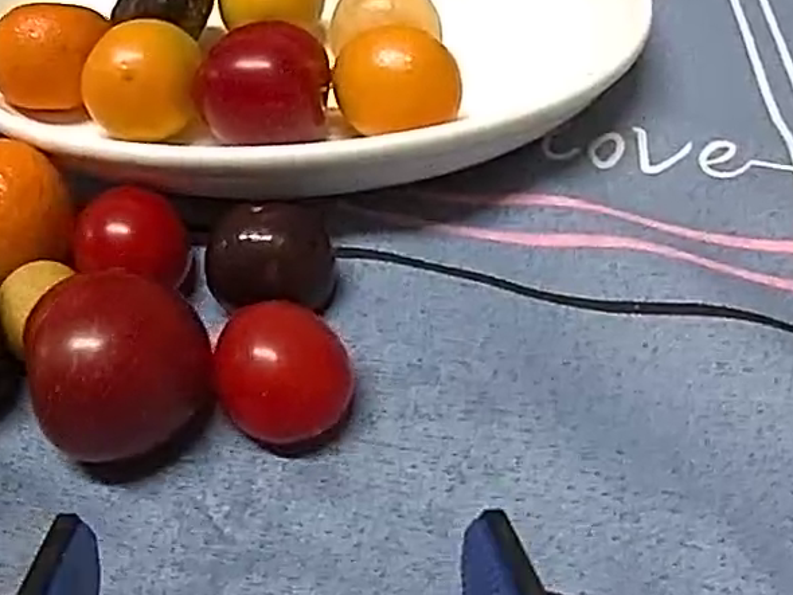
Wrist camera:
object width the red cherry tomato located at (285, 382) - 29 mm
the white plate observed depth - 283 mm
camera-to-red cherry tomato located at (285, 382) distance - 169 mm
